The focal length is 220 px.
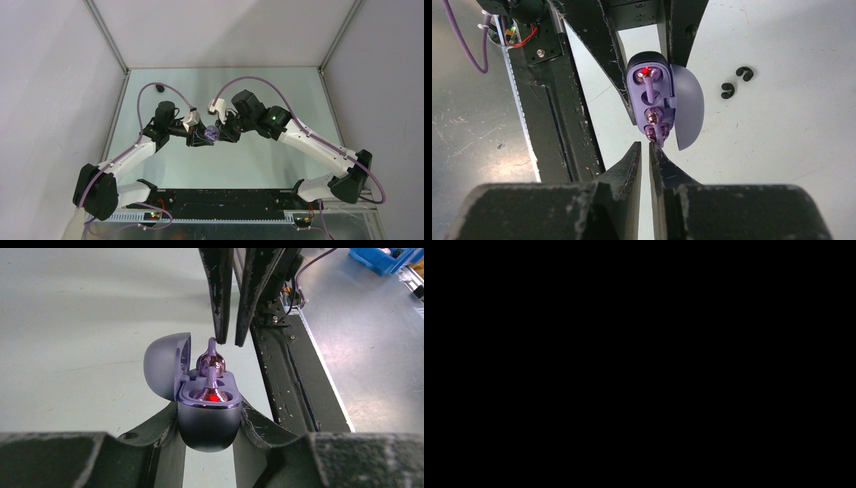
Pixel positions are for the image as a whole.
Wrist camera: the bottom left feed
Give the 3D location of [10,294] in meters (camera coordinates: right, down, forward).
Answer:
(-0.412, -0.149, 0.433)

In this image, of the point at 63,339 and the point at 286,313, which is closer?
the point at 63,339

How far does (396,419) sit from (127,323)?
52.9cm

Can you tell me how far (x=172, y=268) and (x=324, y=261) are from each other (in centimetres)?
45.5

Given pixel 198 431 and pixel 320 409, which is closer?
pixel 198 431

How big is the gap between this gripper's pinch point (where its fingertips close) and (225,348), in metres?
0.281

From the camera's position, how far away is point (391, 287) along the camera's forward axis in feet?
2.001

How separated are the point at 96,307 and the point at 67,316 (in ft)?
0.179

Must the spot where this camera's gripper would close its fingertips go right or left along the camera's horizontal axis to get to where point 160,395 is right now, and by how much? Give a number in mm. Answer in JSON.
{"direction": "left", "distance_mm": 20}

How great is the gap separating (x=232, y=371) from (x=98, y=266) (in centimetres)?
41.7

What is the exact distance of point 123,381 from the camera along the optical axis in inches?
14.16

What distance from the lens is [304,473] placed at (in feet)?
0.103

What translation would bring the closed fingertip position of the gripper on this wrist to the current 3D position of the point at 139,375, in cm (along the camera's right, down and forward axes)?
(-12.6, -0.6, 22.0)

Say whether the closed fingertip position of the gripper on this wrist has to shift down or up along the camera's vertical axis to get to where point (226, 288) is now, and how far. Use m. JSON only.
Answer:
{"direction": "up", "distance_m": 0.057}

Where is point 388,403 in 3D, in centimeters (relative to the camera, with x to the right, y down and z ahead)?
(32.5, 6.5, 39.4)

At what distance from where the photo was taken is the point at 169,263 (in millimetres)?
552

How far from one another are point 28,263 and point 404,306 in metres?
0.938

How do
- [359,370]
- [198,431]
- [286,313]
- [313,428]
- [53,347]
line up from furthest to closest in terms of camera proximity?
[286,313]
[359,370]
[53,347]
[313,428]
[198,431]

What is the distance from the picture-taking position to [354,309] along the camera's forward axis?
0.533m

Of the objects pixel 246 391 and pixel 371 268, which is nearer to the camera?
pixel 246 391

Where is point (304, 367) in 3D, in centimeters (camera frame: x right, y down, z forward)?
(17.5, -0.3, 41.5)

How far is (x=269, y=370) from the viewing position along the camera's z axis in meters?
0.404

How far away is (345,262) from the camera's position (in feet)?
2.155

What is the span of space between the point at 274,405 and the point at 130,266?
468 millimetres

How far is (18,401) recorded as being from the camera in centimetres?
32.2

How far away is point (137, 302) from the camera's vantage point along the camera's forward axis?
463mm

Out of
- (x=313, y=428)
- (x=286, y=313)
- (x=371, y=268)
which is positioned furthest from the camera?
(x=371, y=268)
